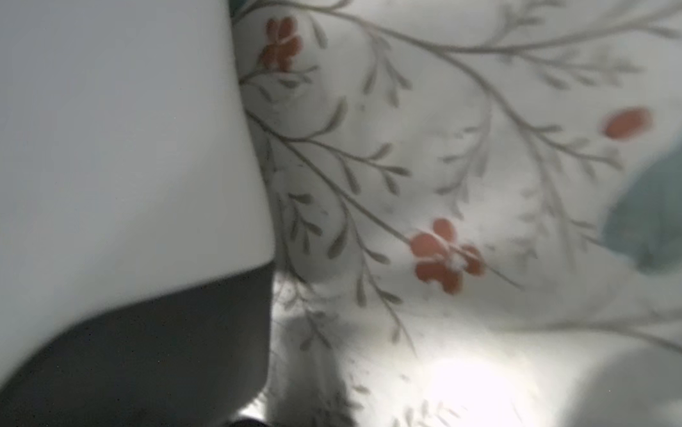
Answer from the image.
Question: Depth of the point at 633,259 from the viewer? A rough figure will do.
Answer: About 8cm

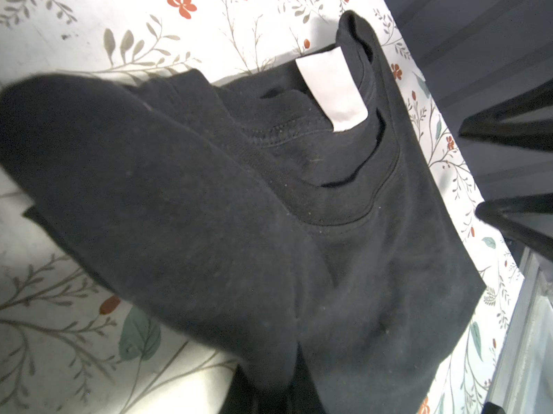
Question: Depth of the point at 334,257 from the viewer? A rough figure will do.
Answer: About 13cm

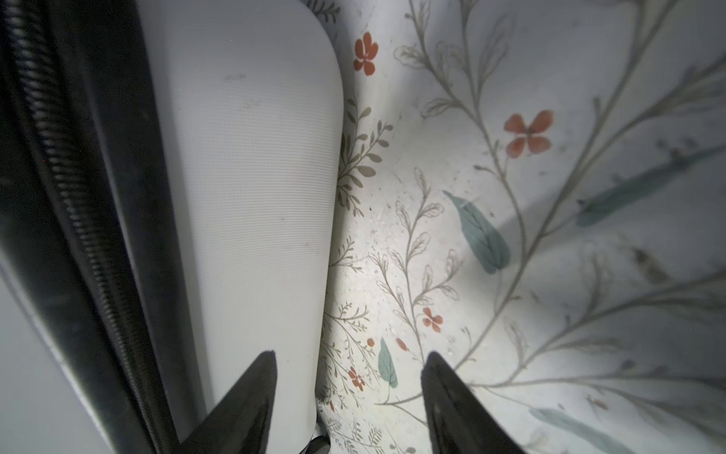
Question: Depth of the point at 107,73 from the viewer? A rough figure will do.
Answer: About 8cm

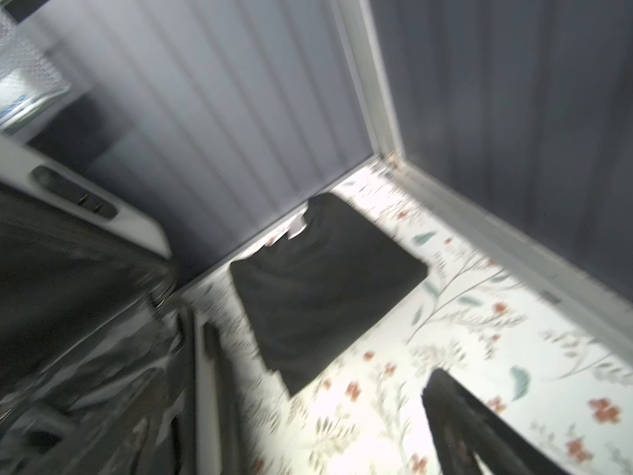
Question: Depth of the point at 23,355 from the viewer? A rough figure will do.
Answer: About 34cm

